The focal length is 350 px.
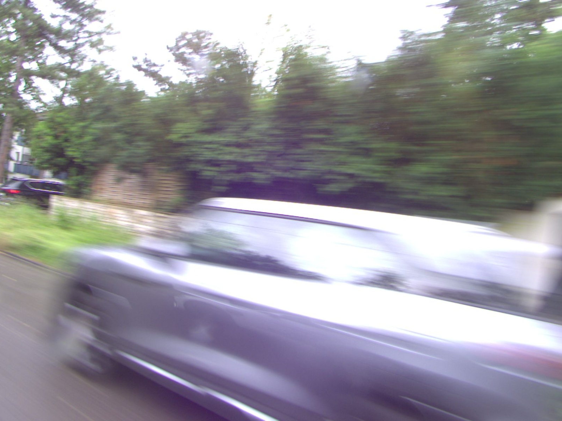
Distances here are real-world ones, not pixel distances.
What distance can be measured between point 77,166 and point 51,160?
1.07 metres

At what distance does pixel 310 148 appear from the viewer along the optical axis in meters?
7.79

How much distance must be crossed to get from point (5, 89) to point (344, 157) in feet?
70.2

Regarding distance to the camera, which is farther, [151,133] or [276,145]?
[151,133]

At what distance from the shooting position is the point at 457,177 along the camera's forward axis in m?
7.12

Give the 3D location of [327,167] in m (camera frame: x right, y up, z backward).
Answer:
(1.01, 0.91, -7.67)

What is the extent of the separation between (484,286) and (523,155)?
602cm

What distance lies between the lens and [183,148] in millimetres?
9907

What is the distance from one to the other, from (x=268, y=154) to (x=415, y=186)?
11.2 ft

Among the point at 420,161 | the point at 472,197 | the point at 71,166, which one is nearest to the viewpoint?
the point at 472,197

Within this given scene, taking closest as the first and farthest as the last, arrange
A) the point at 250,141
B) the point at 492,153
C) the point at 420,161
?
the point at 492,153, the point at 420,161, the point at 250,141

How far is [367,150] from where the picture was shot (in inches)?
290

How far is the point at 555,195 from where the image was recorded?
718cm

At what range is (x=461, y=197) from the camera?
6892 millimetres

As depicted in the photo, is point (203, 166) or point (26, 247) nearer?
point (26, 247)

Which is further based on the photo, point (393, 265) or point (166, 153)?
point (166, 153)

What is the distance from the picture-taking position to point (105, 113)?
13368 mm

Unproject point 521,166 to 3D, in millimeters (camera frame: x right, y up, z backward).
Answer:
(4412, 776, -6541)

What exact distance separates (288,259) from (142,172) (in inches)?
427

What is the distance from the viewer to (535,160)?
6.52 meters

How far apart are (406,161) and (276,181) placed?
11.9 ft

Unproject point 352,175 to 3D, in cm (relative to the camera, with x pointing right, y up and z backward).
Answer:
(152, 71, -745)

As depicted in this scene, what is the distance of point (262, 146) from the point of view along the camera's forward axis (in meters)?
8.64
